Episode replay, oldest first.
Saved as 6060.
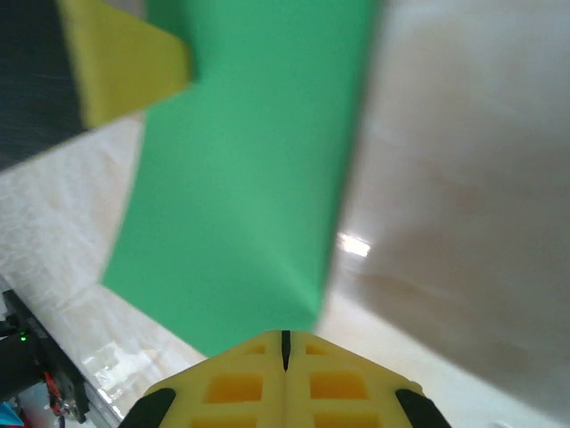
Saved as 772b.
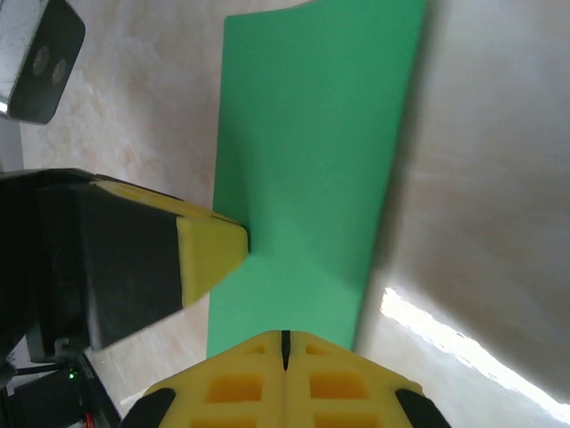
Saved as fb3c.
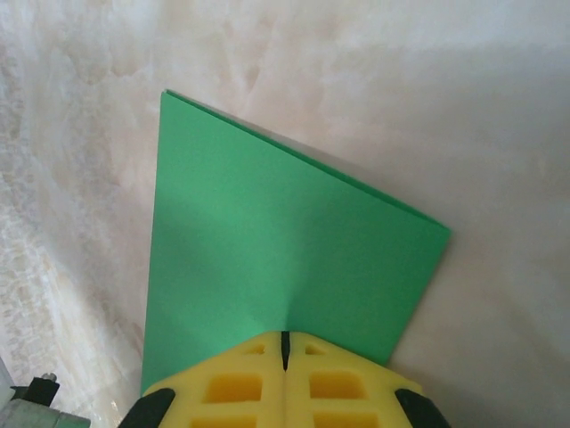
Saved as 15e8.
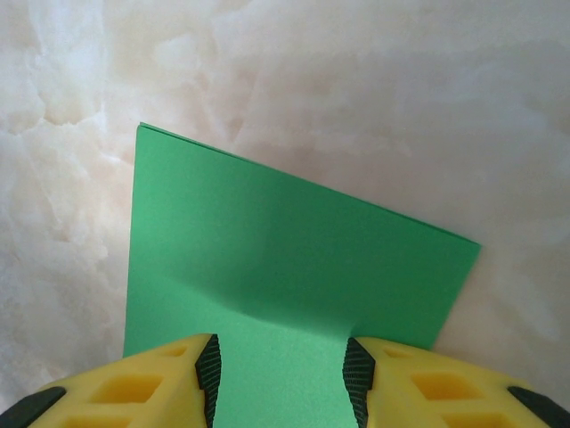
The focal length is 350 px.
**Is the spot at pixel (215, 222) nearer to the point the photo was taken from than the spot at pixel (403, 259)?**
No

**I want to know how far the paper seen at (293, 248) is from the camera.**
0.092 m

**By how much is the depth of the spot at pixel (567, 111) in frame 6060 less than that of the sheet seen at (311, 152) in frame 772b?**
0.064 m

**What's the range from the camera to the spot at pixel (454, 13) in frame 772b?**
0.088 m

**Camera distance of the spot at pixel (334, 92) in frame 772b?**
0.117 m

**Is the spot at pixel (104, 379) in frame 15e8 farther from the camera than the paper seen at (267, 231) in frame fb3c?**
No

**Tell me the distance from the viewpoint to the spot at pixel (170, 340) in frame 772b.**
0.235 m

